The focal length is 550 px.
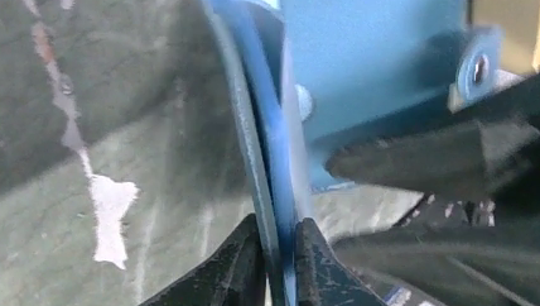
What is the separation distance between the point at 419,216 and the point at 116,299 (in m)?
0.226

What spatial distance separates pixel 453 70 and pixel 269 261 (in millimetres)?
89

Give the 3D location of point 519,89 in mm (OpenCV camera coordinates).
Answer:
(81, -21, 172)

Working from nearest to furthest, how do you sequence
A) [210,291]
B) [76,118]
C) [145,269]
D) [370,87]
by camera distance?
1. [210,291]
2. [76,118]
3. [370,87]
4. [145,269]

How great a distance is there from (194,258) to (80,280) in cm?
4.9

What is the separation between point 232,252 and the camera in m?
0.112

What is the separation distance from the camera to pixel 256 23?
15.1 centimetres

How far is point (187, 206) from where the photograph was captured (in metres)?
0.201

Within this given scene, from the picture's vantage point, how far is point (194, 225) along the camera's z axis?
20.8cm

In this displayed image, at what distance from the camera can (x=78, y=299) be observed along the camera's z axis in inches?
7.13

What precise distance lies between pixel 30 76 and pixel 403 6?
0.351ft

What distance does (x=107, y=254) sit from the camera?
0.601 ft

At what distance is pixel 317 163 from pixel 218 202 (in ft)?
0.146

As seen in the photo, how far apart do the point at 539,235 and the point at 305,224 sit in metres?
0.069

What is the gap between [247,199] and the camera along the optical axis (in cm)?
22.5

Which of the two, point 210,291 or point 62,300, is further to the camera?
point 62,300

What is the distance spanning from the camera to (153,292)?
206mm

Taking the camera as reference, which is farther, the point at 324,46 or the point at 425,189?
the point at 425,189

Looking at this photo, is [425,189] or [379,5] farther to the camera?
[425,189]

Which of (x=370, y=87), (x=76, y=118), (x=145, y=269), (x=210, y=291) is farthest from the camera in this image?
(x=145, y=269)

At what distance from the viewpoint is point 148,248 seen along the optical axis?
7.70 inches

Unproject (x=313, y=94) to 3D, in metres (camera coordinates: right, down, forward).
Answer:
(0.014, -0.019, 0.177)

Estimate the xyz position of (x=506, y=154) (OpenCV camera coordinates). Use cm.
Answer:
(8.1, 0.1, 18.2)
